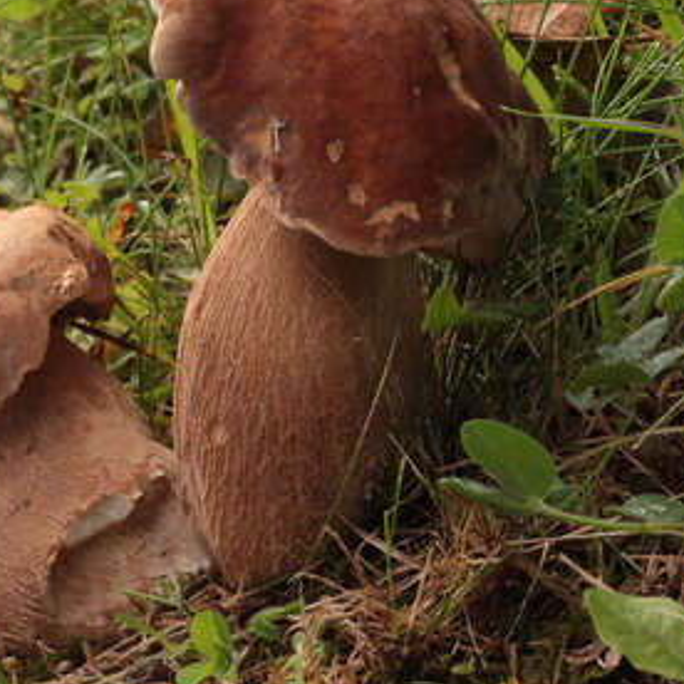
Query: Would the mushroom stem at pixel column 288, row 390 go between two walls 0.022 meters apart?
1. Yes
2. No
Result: 2.
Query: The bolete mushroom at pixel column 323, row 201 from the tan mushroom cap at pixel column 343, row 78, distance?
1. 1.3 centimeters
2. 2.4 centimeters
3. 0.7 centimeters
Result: 2.
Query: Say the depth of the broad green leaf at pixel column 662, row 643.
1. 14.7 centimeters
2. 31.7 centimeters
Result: 2.
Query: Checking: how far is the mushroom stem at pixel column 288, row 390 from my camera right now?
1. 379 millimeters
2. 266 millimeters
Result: 1.
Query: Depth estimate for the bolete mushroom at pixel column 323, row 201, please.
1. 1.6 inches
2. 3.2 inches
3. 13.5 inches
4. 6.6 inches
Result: 3.
